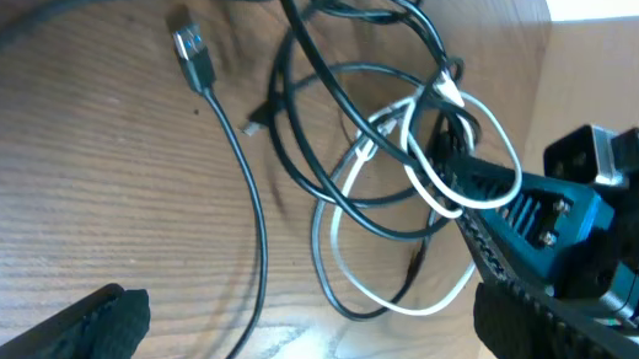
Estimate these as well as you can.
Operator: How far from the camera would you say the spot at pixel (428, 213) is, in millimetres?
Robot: 475 millimetres
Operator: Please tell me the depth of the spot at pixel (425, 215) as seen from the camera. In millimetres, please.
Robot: 474 millimetres
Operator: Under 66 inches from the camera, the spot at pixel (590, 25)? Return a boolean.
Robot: true
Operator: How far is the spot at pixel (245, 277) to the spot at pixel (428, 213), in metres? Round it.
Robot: 0.28 metres
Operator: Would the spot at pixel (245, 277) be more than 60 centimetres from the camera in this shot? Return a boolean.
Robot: false
